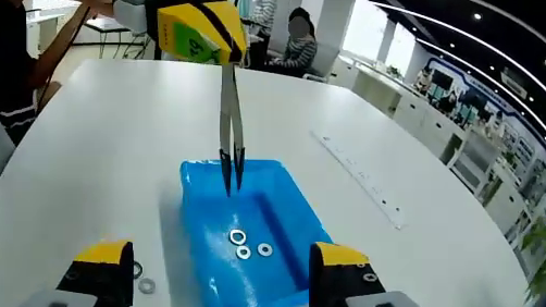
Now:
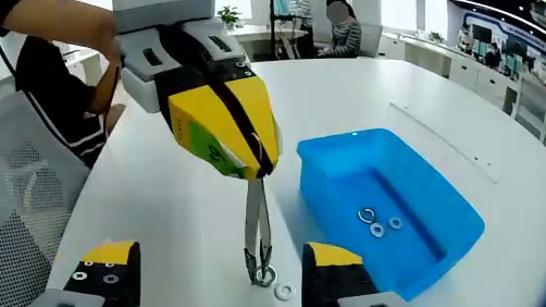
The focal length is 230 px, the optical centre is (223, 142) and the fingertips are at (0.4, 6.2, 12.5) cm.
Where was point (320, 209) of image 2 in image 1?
[190, 225]
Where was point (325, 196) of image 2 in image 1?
[198, 214]
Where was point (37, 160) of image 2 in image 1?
out of view
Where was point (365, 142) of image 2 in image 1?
[255, 170]
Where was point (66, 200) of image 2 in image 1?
out of view
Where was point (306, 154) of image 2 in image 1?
[188, 174]
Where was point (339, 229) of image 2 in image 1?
[205, 245]
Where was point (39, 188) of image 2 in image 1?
out of view
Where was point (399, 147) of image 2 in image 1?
[287, 180]
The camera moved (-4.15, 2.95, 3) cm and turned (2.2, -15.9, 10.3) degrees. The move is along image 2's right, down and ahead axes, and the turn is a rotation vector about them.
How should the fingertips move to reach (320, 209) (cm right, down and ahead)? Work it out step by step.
In image 1: (190, 225)
Lens distortion: too large to triangulate
Estimated depth ≈ 17.9 cm
Right of the camera ≈ 8.3 cm
Down from the camera ≈ 5.8 cm
Offset = (right, down, depth) − fingertips = (8.3, 5.8, 17.9) − (0.4, 6.2, 12.5) = (7.9, -0.4, 5.4) cm
Would closing now pinch that exact spot? no
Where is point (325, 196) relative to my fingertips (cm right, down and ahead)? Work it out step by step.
In image 1: (198, 214)
Lens distortion: too large to triangulate
Estimated depth ≈ 16.7 cm
Right of the camera ≈ 8.2 cm
Down from the camera ≈ 4.3 cm
Offset = (right, down, depth) − fingertips = (8.2, 4.3, 16.7) − (0.4, 6.2, 12.5) = (7.8, -1.9, 4.2) cm
Would closing now pinch that exact spot? no
